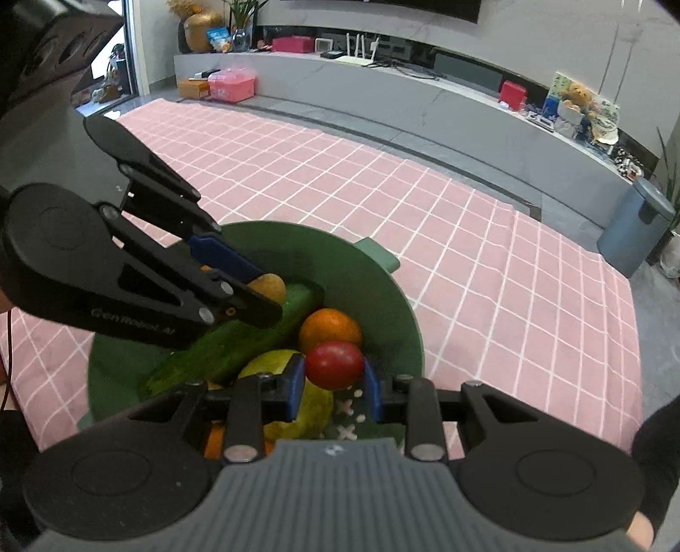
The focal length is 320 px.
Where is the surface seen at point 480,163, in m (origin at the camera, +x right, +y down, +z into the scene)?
(0.720, -0.619, 1.394)

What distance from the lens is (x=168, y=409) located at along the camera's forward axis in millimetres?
77

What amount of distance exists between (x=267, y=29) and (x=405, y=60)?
1.089 metres

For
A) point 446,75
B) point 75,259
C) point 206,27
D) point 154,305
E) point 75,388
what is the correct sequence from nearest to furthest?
point 75,259 → point 154,305 → point 75,388 → point 446,75 → point 206,27

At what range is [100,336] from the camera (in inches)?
5.82

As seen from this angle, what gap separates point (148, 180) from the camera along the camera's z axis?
124 millimetres

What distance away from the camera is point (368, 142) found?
1427 millimetres

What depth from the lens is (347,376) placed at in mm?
138

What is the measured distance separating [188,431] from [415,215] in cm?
35.4

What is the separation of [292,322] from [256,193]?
23.0cm

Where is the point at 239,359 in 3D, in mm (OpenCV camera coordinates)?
(-59, 44, 186)

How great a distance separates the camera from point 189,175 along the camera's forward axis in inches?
15.86

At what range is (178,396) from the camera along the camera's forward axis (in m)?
0.083

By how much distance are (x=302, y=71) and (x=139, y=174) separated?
1889 millimetres

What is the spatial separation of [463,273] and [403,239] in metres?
0.075

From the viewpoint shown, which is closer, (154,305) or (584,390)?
(154,305)

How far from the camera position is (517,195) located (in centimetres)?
124.1

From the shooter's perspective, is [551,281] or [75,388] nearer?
[75,388]

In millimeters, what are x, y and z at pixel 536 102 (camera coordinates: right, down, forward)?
(1062, -978, 1228)

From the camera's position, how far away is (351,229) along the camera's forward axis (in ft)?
1.123

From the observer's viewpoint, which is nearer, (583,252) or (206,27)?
(583,252)

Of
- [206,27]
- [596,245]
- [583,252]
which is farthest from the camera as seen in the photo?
[206,27]

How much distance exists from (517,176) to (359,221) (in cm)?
139.1
